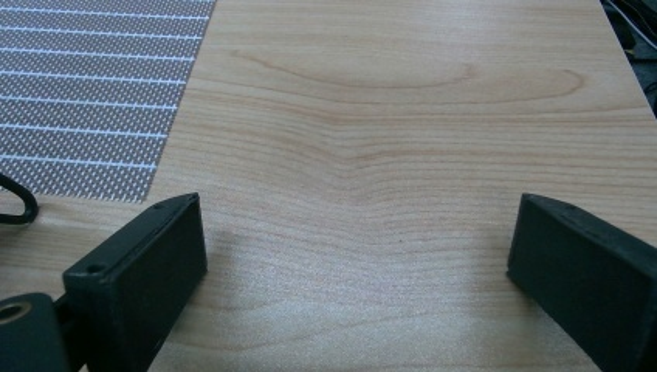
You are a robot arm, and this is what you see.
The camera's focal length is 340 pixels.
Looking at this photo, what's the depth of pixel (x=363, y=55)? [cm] Somewhere near 13.8 cm.
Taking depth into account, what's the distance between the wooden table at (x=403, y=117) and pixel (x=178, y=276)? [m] Somewhere around 0.090 m.
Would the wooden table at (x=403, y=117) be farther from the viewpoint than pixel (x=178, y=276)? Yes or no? Yes.
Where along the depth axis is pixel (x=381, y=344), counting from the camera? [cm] About 8.8 cm.
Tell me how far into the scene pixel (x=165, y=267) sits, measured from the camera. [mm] Looks like 68 mm.
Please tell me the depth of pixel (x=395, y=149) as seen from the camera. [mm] Maybe 117 mm.
